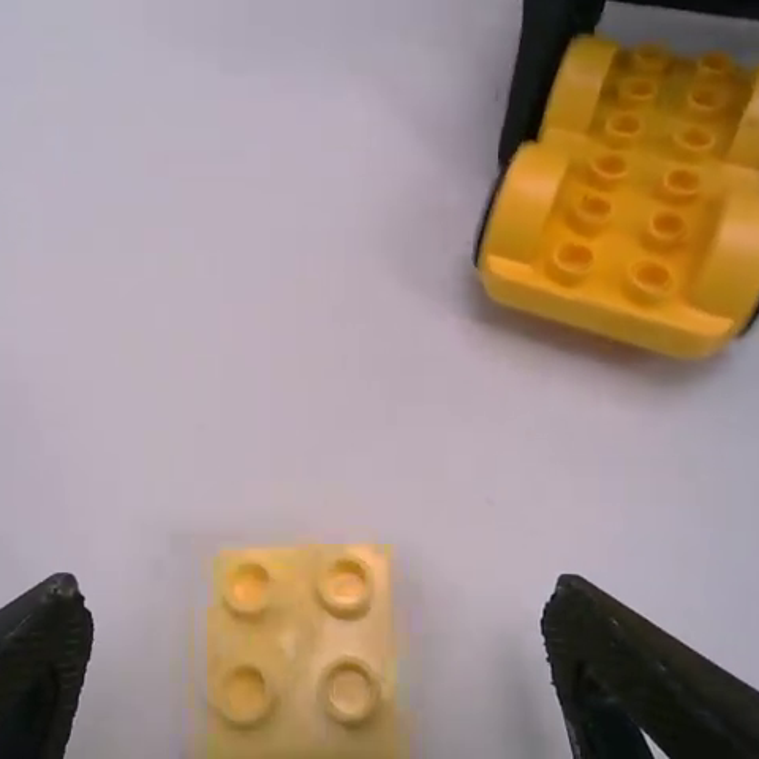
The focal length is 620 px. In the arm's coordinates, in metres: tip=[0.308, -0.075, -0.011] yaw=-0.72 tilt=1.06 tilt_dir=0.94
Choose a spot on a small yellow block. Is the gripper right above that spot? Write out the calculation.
Small yellow block: pixel (304, 652)
Going straight down, the gripper lands at: (312, 609)
Offset right in the picture: about -0.001 m
Offset up in the picture: about -0.006 m
Picture right, in the arm's axes = (cos(yaw), sin(yaw)) = (cos(-0.72), sin(-0.72)) = (0.752, -0.659)
Picture up, in the arm's axes = (-sin(yaw), cos(yaw)) = (0.659, 0.752)
Move = offset right * picture right + offset up * picture up = -0.001 * (0.752, -0.659) + (-0.006) * (0.659, 0.752) = (-0.005, -0.004) m
New position = tip + move = (0.308, -0.075) + (-0.005, -0.004) = (0.303, -0.079) m
Distance to move = sqrt((-0.005)^2 + (-0.004)^2) = 0.006 m
Lined up (within 0.02 m)? 0.006 < 0.02, so yes
